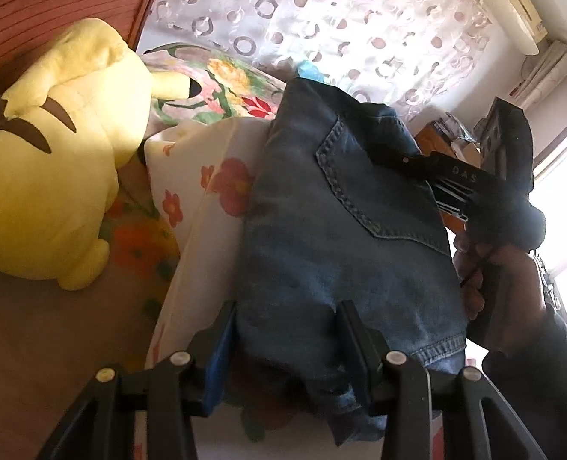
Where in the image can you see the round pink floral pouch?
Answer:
Not found.
